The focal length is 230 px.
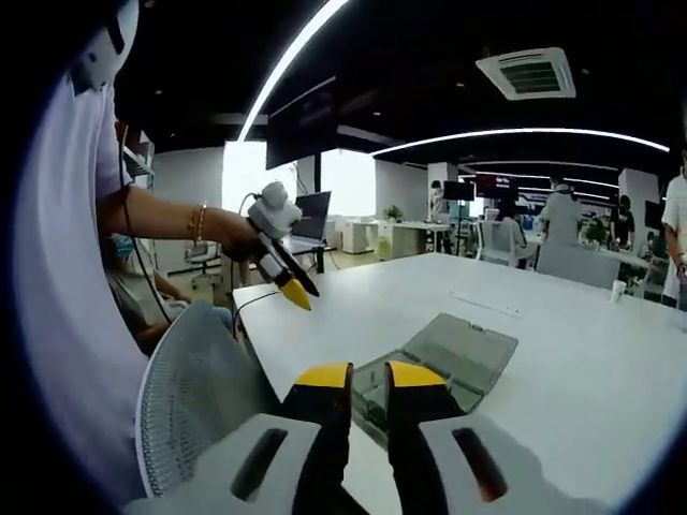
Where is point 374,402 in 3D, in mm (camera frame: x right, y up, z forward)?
(15, -167, 231)

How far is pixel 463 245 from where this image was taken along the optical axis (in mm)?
4373

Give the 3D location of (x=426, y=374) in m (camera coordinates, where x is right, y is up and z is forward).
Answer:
(0.030, -0.051, 0.090)

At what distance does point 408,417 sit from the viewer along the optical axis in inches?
2.48

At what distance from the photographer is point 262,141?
3.94m

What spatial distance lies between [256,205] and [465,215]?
4294mm

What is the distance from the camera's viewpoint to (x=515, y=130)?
2.59 metres

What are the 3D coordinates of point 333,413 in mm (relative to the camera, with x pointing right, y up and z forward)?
(-10, -53, 66)

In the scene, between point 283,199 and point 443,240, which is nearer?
point 283,199

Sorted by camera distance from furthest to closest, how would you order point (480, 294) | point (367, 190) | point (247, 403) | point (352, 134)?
point (367, 190) > point (352, 134) > point (480, 294) > point (247, 403)

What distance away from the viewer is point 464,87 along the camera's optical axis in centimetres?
210.1

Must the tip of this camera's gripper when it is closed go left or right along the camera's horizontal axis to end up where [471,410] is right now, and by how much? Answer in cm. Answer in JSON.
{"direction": "right", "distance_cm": 12.1}

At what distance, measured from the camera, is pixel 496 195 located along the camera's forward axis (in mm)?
2519

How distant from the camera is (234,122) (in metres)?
2.91

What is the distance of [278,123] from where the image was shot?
1.00m

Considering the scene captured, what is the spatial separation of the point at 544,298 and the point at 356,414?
29.20 inches

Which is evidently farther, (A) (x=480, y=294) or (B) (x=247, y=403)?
(A) (x=480, y=294)

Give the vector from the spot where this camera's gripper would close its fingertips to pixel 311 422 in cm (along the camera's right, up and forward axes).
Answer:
(-2.8, 0.2, -6.7)

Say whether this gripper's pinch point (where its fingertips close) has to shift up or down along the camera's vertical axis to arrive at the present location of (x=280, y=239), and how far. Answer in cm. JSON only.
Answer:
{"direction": "up", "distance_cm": 9.5}

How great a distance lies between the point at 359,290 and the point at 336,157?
5.00 m

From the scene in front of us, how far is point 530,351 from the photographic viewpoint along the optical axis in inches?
13.74

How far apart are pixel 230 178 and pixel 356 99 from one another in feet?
9.17

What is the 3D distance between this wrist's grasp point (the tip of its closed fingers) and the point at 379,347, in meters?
0.32

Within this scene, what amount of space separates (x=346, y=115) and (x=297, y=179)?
5.550 feet

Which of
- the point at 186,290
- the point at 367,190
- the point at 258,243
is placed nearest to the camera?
the point at 258,243

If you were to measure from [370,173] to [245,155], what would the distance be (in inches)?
124.45
